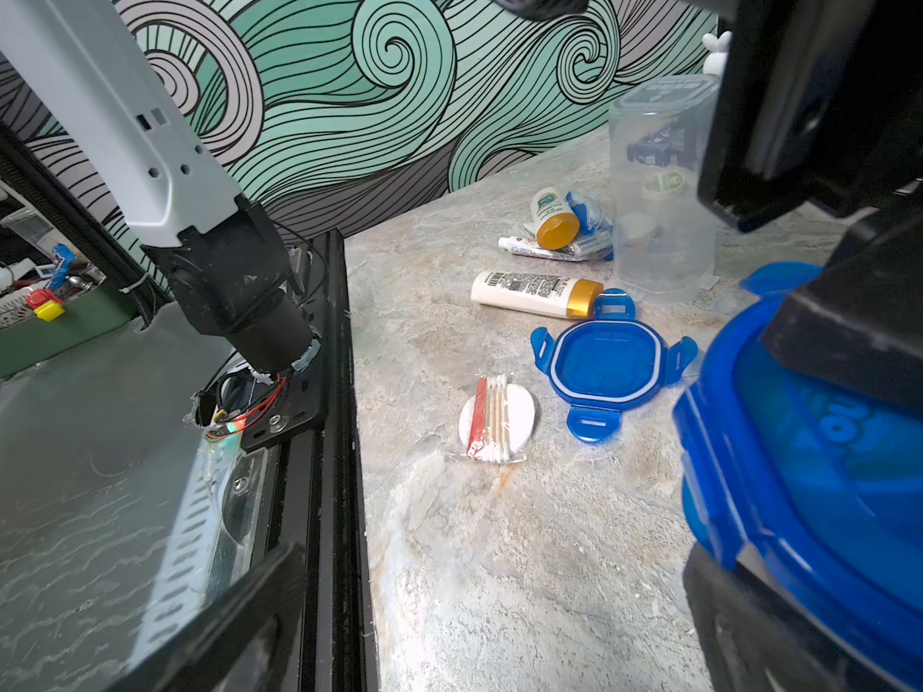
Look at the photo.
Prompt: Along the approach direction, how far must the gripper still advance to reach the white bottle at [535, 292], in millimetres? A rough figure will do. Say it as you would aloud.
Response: two hundred sixty-two millimetres

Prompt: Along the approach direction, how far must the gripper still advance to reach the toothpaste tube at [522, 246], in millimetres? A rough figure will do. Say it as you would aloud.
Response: three hundred sixty millimetres

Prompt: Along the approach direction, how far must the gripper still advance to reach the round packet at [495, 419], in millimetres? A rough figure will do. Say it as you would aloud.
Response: one hundred sixty-seven millimetres

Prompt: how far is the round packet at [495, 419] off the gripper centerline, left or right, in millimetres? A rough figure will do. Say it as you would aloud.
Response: four millimetres to the right

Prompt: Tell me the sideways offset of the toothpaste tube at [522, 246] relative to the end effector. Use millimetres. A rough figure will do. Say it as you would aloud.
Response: thirty-five millimetres to the right

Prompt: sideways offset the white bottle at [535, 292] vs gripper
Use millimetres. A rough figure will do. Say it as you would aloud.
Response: forty millimetres to the right

